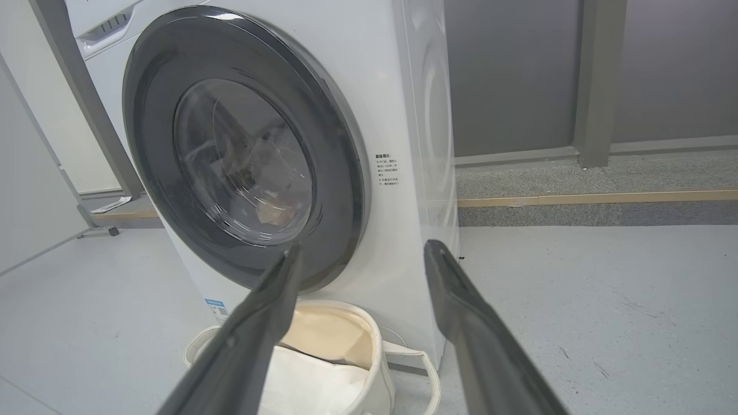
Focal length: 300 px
Operator: Is the upright post at 598,78 less than 0.49 meters out from the lens?
Robot: No.
Operator: Is the spot at 301,59 less than 0.6 meters out from the lens?
Robot: Yes.
Operator: Is the spot at 149,37 less than 1 meter out from the lens?
Robot: Yes.
Operator: Is the spot at 697,146 less than 2 meters out from the lens?
Robot: Yes.
Operator: Is the spot at 414,283 less than 1 meter out from the lens?
Robot: Yes.
